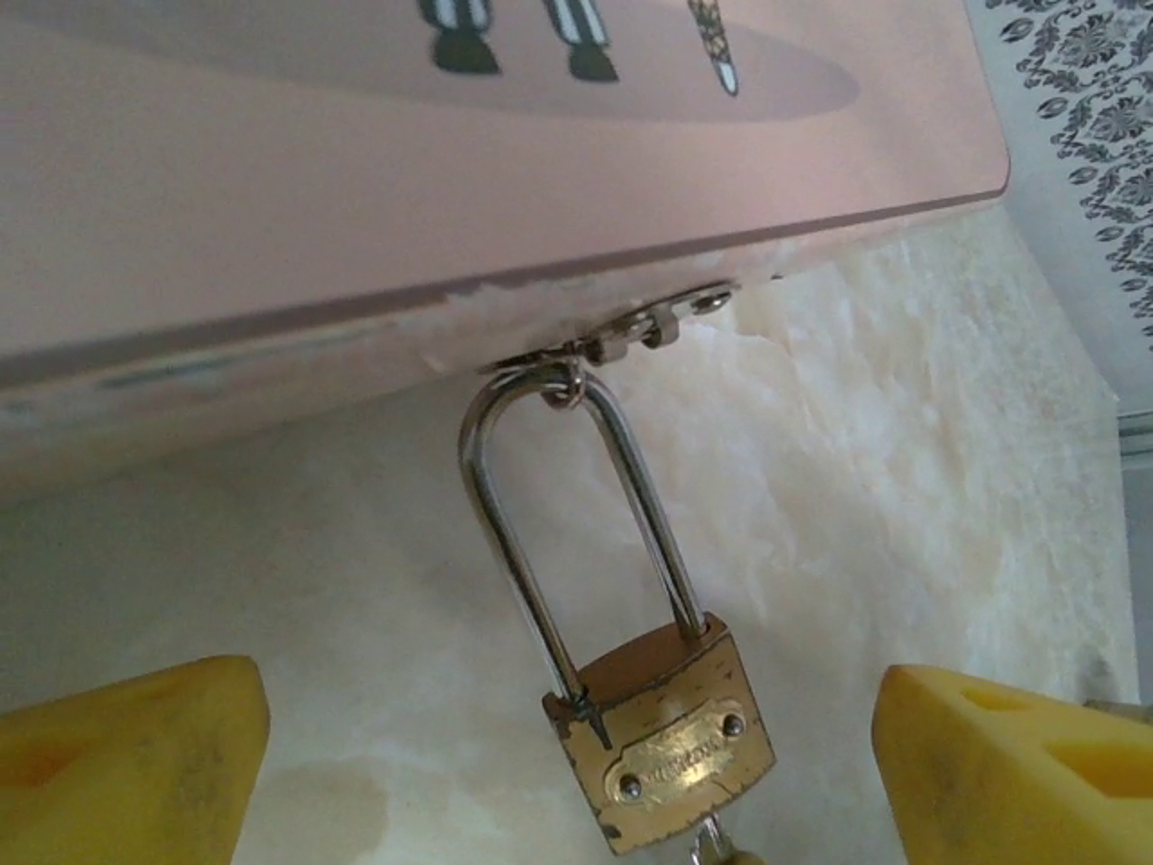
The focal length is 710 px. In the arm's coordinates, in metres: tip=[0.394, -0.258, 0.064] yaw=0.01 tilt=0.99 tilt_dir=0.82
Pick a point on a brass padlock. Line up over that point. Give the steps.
Brass padlock: at (658, 725)
Going straight down, the gripper lands at: (374, 659)
Offset right in the picture ≈ 0.019 m
Offset up in the picture ≈ -0.007 m
Picture right, in the arm's axes = (cos(yaw), sin(yaw)) = (cos(0.01), sin(0.01)) = (1.000, 0.010)
Picture up, in the arm's axes = (-sin(yaw), cos(yaw)) = (-0.010, 1.000)
Move = offset right × picture right + offset up × picture up = 0.019 × (1.000, 0.010) + (-0.007) × (-0.010, 1.000) = (0.019, -0.007) m
Target = tip + move = (0.394, -0.258) + (0.019, -0.007) = (0.413, -0.265) m
Length of the move = √(0.019² + (-0.007)²) = 0.02025 m
Lined up before moving (within 0.02 m)? 0.02025 ≥ 0.02, so no
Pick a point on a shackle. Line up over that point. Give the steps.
Shackle: at (562, 382)
Going straight down, the gripper lands at: (374, 659)
Offset right in the picture ≈ -0.003 m
Offset up in the picture ≈ 0.042 m
Picture right, in the arm's axes = (cos(yaw), sin(yaw)) = (cos(0.01), sin(0.01)) = (1.000, 0.010)
Picture up, in the arm's axes = (-sin(yaw), cos(yaw)) = (-0.010, 1.000)
Move = offset right × picture right + offset up × picture up = -0.003 × (1.000, 0.010) + 0.042 × (-0.010, 1.000) = (-0.003, 0.042) m
Target = tip + move = (0.394, -0.258) + (-0.003, 0.042) = (0.391, -0.216) m
Length of the move = √((-0.003)² + 0.042²) = 0.042 m
Lined up before moving (within 0.02 m)? 0.042 ≥ 0.02, so no
